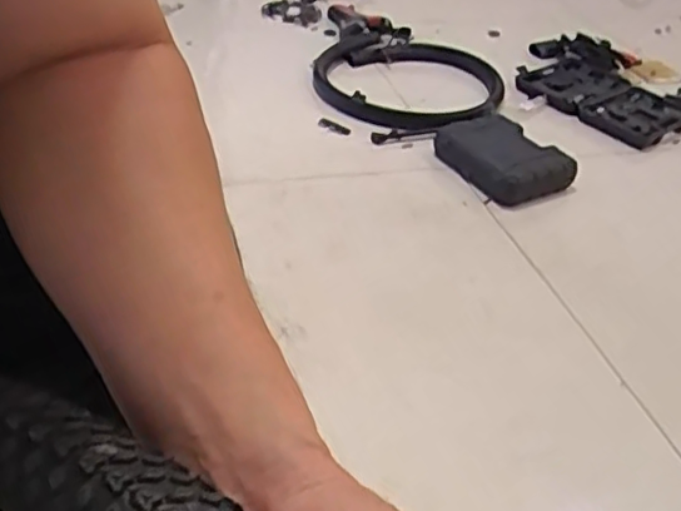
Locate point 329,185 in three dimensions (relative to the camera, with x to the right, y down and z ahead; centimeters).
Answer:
(-2.2, -14.1, 143.7)

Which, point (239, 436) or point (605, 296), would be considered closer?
point (239, 436)

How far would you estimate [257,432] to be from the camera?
10.32 inches

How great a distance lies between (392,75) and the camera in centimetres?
178.2

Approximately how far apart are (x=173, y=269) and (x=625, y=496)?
77.0 cm

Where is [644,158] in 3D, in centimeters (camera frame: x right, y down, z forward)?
(66.8, -21.4, 158.5)

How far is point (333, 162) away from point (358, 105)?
194 mm

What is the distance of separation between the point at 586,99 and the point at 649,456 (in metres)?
1.062

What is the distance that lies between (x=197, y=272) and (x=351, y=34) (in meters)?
1.713

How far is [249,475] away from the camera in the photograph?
25.6 cm

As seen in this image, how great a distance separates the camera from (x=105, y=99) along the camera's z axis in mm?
313

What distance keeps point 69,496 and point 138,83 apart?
18.3cm

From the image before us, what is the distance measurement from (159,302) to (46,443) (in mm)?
75

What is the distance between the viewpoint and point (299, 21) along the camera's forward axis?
2005 millimetres

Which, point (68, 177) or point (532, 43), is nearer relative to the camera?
point (68, 177)

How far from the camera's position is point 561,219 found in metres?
1.417

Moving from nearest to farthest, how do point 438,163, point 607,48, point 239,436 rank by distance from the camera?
point 239,436 < point 438,163 < point 607,48

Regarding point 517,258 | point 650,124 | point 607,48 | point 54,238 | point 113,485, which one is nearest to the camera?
point 113,485

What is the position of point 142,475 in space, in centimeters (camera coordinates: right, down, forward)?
(-6.4, 7.1, 22.9)

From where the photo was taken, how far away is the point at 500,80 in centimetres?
175.0

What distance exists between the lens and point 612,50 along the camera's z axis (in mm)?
1918

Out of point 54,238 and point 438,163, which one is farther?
point 438,163

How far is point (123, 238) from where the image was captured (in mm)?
299
